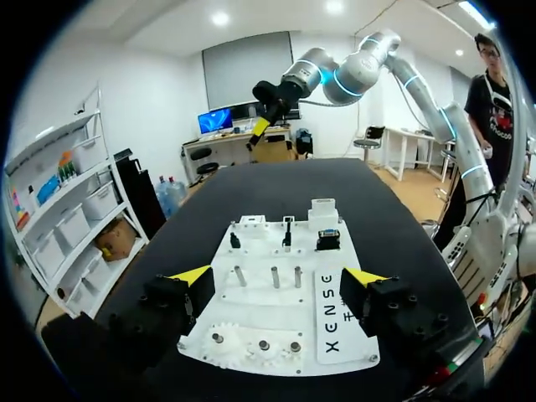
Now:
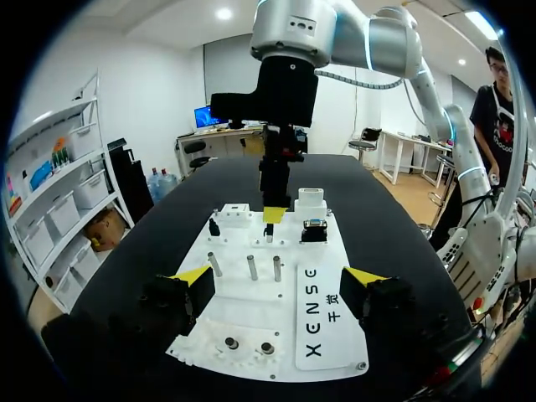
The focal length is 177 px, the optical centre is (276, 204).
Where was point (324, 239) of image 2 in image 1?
[337, 247]
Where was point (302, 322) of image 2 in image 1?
[321, 322]
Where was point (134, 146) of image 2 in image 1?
[139, 155]
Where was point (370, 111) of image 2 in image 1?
[373, 108]
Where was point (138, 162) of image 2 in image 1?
[145, 171]
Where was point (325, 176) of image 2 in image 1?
[334, 183]
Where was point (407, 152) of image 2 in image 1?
[411, 148]
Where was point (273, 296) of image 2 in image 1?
[294, 301]
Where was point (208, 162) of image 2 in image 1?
[218, 171]
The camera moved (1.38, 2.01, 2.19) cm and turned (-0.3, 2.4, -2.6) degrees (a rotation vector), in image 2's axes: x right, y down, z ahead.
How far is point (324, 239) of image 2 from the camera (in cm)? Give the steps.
Same point in image 1: (337, 247)
Lens distortion: small
Without the rotation = (337, 247) rotated by (0.3, -2.4, 2.6) degrees = (327, 248)
Parallax in y = 248 − 239 = 9 px, too small to triangulate
Depth by eye ≈ 25.8 cm
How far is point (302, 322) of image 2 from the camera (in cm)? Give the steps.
Same point in image 1: (321, 322)
Lens distortion: too large to triangulate
Depth by eye ≈ 15.7 cm
